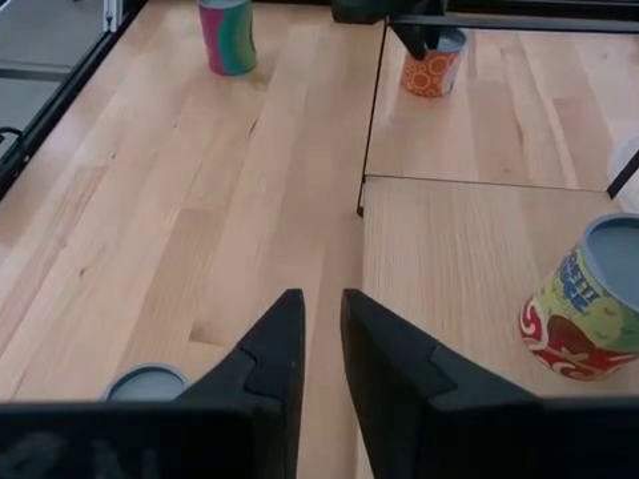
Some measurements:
Operator: What lateral offset do the fingertips have to make up to be aligned with the can at pixel column 623, row 298 in millimetres? Return JSON. Count right as positive.
Robot: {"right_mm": 151}
Operator: How far must I push the gripper forward so the fingertips line up with the can at pixel column 623, row 298 in millimetres? Return JSON.
Robot: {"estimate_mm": 86}
